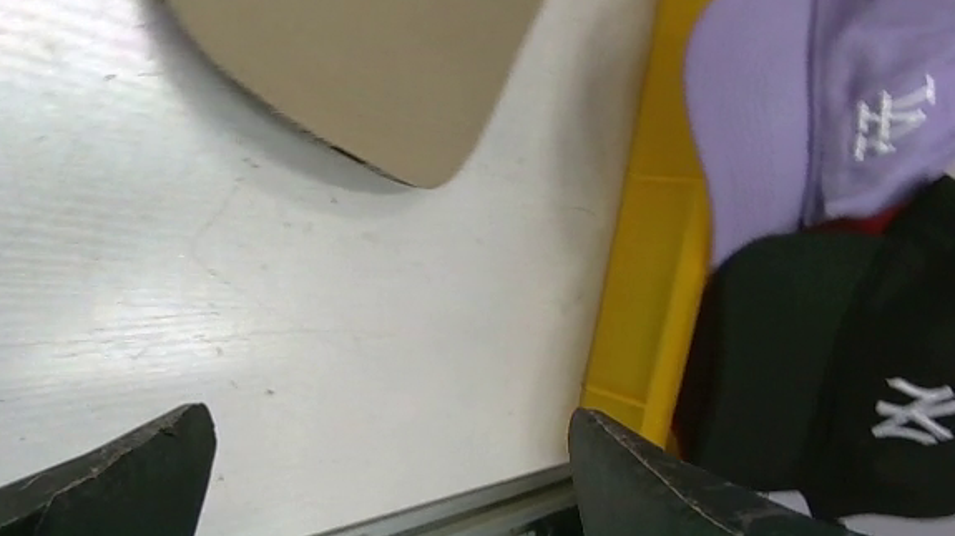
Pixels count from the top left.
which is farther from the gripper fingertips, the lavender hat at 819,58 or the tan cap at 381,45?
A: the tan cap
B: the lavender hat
B
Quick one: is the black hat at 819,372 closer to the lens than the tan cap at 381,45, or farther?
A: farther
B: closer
A
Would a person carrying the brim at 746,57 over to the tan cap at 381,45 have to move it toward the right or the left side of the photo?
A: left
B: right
A
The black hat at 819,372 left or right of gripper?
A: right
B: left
A
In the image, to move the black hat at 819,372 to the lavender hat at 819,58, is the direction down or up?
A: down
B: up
B
